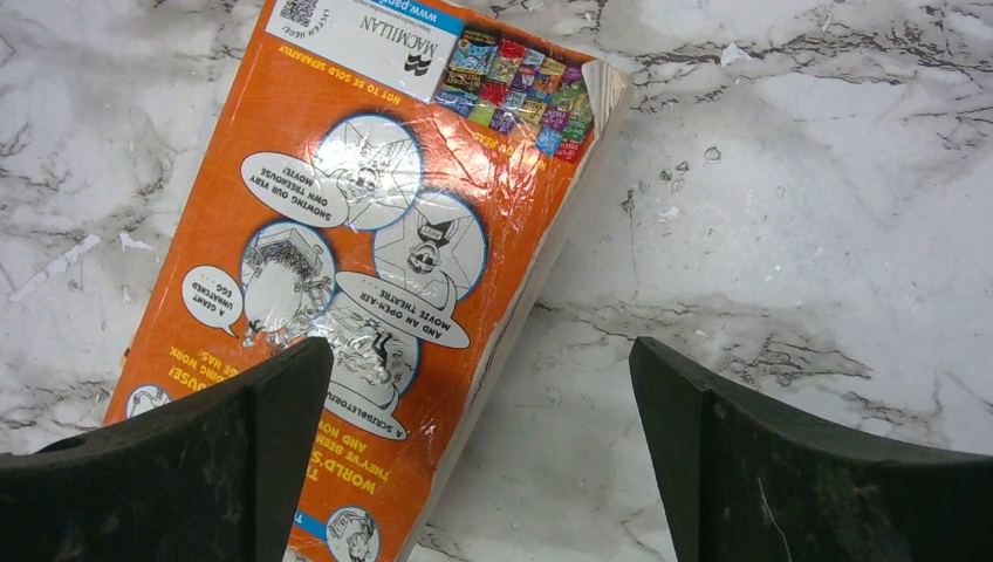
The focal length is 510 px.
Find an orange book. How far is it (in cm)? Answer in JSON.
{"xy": [351, 234], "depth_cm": 17.1}
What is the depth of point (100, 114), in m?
0.238
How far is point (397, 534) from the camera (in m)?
0.173
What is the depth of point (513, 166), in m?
0.158
